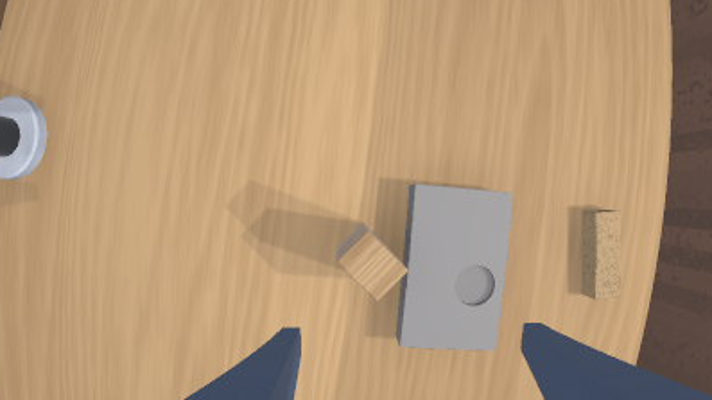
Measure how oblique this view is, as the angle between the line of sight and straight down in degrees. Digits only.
2
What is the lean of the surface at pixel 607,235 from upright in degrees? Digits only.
89
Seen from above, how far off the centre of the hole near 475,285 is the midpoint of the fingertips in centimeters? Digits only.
10.0
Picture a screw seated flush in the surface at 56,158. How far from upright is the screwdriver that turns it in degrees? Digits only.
0
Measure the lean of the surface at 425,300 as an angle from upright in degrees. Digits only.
90
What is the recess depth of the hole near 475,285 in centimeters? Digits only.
0.8
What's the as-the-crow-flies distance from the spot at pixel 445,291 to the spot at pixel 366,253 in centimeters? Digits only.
10.3
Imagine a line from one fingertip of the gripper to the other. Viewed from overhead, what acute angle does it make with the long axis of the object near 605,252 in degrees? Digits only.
87
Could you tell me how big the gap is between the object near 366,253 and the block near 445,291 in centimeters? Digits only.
0.8
